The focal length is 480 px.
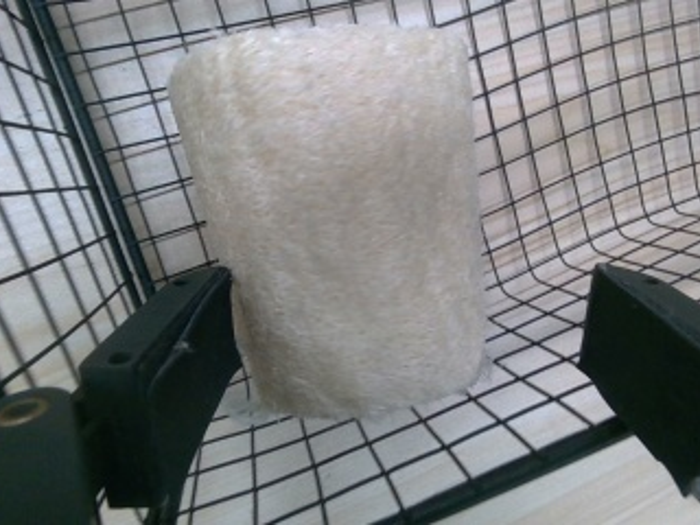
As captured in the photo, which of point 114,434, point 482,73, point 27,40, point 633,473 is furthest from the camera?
point 633,473

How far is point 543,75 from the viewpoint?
0.535 feet

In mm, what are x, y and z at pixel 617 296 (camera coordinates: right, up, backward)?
(46, -6, -80)

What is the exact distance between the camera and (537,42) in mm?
160

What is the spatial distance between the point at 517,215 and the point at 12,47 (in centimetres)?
16.0

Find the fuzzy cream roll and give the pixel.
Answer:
(324, 219)

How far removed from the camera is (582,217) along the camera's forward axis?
17.4cm

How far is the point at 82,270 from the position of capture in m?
0.139

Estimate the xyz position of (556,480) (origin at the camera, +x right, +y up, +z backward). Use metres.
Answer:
(0.085, -0.089, -0.191)

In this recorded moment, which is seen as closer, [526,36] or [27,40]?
[27,40]

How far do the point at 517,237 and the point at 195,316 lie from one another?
0.419 feet

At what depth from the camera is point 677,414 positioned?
0.217ft

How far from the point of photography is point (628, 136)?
0.569ft

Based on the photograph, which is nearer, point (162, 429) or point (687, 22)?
point (162, 429)

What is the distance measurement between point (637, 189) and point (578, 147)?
31 mm

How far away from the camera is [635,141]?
17.6 cm

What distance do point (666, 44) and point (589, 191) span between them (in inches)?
2.41

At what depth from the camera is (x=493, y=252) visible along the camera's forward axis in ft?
0.555
